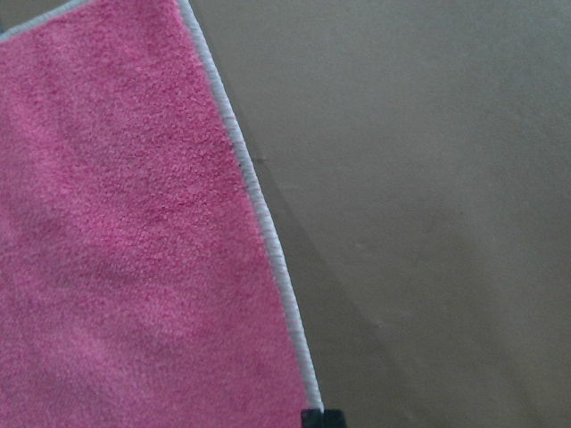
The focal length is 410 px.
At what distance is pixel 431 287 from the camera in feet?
0.60

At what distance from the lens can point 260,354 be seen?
188 mm

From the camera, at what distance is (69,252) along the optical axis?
0.20 meters

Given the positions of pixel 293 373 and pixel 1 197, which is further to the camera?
pixel 1 197

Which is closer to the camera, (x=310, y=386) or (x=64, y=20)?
(x=310, y=386)

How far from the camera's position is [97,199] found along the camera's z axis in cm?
20.4

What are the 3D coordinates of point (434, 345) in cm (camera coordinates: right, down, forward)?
(6.5, 5.8, 18.1)

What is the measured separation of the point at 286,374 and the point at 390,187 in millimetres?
97

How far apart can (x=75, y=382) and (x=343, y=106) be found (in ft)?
0.60

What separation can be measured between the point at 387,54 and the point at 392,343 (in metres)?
0.13

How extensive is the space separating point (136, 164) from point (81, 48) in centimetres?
7.0

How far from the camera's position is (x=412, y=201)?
188 millimetres

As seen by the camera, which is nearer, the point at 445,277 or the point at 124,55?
the point at 445,277

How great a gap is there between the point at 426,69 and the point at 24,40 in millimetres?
207

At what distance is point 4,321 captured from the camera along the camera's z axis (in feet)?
0.67

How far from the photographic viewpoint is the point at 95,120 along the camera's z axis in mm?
207

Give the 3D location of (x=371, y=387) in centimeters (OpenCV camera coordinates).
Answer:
(3.8, 7.7, 18.3)

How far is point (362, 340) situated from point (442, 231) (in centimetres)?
6.0

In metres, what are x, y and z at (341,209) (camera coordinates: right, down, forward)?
(0.025, -0.001, 0.191)

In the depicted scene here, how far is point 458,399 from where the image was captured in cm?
17.8

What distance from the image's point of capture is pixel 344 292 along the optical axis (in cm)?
18.8
